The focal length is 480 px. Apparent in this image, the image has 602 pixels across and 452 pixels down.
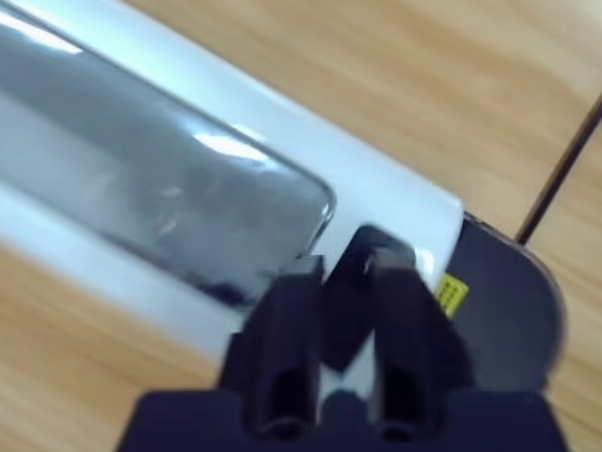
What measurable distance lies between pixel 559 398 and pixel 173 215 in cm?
33.5

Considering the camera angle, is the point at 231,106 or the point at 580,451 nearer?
the point at 231,106

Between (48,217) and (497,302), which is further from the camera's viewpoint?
(497,302)

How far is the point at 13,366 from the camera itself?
0.374m

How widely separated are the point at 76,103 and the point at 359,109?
248 mm

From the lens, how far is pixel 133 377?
367 millimetres

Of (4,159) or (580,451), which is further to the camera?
(580,451)

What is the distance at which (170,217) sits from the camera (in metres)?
0.150

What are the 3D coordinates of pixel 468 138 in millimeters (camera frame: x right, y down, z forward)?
(127, -66, 361)

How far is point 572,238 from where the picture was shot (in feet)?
1.147

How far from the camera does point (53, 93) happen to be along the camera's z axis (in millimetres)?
154

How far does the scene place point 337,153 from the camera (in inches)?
6.26

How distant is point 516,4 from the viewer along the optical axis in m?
0.365

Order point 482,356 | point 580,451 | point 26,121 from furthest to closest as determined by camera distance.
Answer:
point 580,451
point 482,356
point 26,121

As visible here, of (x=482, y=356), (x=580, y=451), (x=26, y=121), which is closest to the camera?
(x=26, y=121)

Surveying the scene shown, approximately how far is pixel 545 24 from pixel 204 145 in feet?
1.066

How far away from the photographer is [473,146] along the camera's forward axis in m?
0.360

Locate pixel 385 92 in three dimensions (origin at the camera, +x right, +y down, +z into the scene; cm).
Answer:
(6.4, -10.0, 36.9)

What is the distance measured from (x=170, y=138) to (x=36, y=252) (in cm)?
7.0

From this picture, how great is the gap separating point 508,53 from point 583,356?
0.238m

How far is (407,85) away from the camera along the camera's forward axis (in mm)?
368

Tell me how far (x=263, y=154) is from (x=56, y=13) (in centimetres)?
7.8

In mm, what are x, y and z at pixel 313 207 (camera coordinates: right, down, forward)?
(4, -5, 147)
